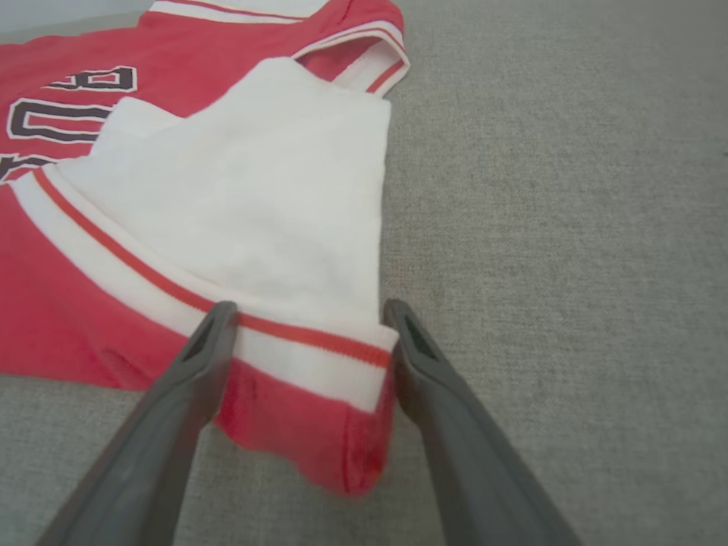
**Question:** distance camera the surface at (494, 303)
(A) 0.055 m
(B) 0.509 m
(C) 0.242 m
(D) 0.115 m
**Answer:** D

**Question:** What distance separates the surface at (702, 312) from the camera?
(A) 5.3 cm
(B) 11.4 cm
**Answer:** B

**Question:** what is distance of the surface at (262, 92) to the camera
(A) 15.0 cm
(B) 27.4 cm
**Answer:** A

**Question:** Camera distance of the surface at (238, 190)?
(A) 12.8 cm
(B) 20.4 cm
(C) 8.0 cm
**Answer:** A

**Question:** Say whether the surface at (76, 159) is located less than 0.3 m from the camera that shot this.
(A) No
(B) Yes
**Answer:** B

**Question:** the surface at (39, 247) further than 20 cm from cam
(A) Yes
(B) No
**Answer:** B

